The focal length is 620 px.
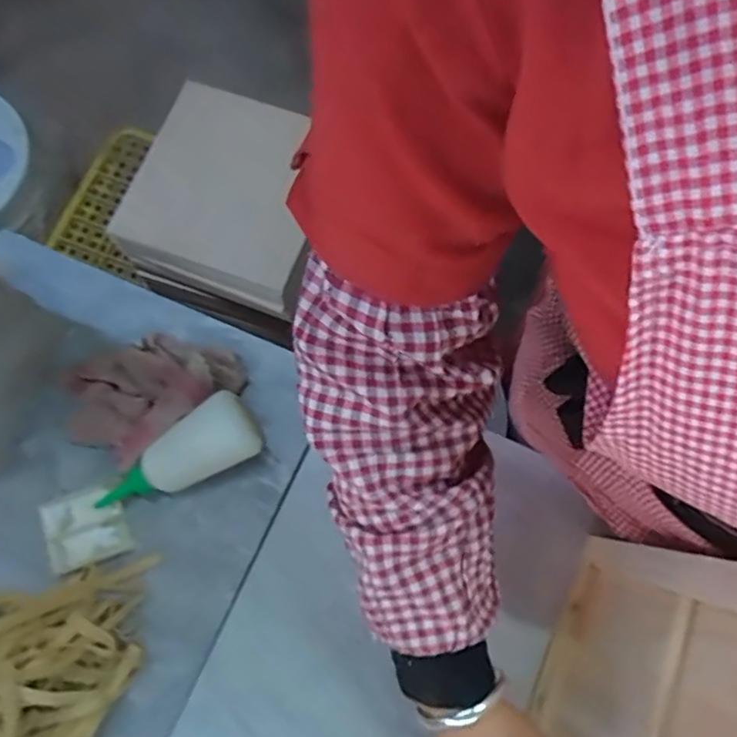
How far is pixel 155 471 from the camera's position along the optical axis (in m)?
0.54

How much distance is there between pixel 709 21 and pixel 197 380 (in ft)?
1.66

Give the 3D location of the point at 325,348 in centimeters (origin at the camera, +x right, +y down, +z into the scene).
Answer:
(-2.1, -1.0, 30.5)

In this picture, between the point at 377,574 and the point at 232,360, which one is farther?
the point at 232,360

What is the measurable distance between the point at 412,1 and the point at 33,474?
1.879 feet

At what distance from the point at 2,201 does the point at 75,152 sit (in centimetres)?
25.5

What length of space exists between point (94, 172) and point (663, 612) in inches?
44.39

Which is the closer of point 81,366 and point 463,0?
point 463,0

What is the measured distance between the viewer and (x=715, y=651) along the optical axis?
330 mm

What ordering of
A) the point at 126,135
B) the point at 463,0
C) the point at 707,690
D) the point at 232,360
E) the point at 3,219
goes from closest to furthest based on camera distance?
the point at 463,0 → the point at 707,690 → the point at 232,360 → the point at 3,219 → the point at 126,135

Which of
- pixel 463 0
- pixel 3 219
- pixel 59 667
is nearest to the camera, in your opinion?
pixel 463 0

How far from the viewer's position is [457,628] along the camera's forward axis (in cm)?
33.8

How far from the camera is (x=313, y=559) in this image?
1.878 ft

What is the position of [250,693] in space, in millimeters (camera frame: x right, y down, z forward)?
(-103, 285, 535)

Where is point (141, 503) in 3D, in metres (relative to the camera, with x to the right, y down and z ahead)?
(-0.214, 0.127, 0.581)

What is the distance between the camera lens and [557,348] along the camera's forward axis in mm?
408

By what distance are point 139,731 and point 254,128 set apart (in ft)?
1.87

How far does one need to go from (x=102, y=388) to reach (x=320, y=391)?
1.201 ft

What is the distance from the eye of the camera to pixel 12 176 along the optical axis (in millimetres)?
1069

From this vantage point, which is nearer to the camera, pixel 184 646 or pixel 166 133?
pixel 184 646

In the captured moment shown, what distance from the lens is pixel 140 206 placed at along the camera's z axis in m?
0.61

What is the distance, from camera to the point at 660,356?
186mm

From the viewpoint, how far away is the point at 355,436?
324 millimetres
